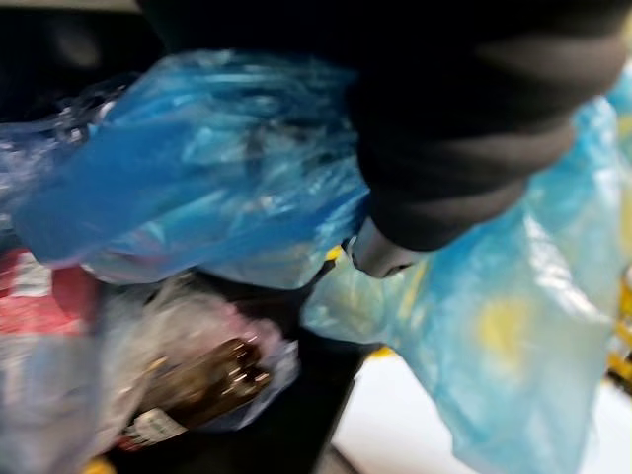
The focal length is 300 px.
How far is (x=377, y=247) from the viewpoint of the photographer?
0.300ft

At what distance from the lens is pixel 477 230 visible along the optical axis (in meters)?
0.107

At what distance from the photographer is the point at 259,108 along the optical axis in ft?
0.263

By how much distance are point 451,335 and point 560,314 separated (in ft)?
0.112

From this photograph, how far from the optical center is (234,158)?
88 mm

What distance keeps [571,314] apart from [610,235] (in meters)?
0.027

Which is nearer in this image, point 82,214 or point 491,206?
point 491,206

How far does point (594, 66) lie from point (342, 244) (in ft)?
0.267

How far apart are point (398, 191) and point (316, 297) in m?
0.095

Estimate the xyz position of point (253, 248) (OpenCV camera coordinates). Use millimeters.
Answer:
(-27, 2, 112)

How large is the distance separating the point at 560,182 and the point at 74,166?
0.552 ft

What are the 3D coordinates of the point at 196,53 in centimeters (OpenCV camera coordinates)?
(-3.2, -4.7, 7.4)

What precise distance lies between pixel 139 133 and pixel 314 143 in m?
0.053

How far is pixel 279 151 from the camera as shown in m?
0.086

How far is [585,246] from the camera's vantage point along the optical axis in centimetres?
9.6

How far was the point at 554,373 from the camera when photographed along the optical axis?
0.103m

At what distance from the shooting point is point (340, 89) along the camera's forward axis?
0.243ft

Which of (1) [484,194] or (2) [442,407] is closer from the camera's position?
(1) [484,194]

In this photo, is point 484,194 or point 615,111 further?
point 615,111

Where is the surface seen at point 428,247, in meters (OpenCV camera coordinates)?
(0.029, 0.001, 0.084)

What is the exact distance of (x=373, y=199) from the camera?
0.251 ft
